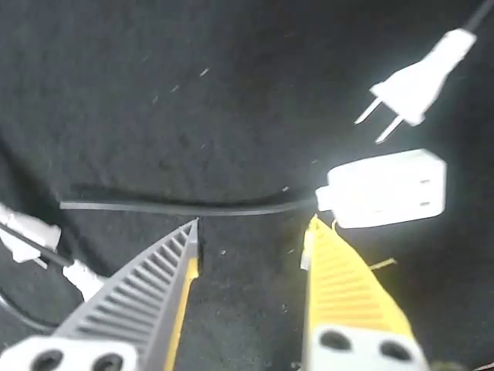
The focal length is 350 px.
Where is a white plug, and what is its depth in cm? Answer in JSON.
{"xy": [397, 187], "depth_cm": 16.4}
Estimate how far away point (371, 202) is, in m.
0.168
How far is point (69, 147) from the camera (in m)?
0.172
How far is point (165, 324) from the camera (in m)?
0.085
